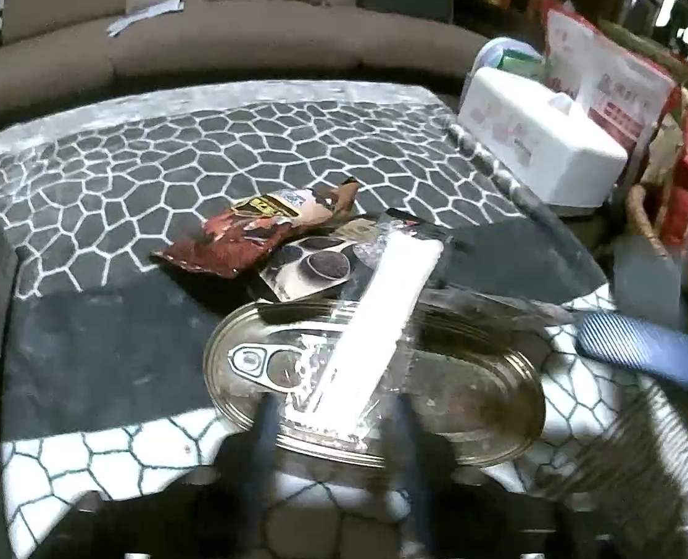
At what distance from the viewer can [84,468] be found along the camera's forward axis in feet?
0.423

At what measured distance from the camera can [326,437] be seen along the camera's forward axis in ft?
0.422

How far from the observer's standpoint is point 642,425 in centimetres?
19.2

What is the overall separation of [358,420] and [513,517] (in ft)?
0.263

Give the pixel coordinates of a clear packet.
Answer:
[373,322]

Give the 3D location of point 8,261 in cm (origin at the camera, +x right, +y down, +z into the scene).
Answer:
(-21.7, -1.7, 17.5)

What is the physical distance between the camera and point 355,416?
0.135 m

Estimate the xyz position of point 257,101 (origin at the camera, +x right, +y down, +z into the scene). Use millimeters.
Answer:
(-98, -207, 398)

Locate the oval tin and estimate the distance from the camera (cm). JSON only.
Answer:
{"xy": [460, 390], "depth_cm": 15.0}

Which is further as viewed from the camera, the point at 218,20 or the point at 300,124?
the point at 218,20

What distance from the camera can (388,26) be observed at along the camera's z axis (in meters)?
0.937

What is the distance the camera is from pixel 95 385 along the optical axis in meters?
0.158

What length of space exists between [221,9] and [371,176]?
2.987 ft

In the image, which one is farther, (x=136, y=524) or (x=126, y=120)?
(x=126, y=120)

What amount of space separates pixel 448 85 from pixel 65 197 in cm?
110.6

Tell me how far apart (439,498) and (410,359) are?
0.287 ft

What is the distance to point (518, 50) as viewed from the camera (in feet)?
1.308

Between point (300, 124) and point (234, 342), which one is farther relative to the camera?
point (300, 124)

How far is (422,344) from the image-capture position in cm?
16.2
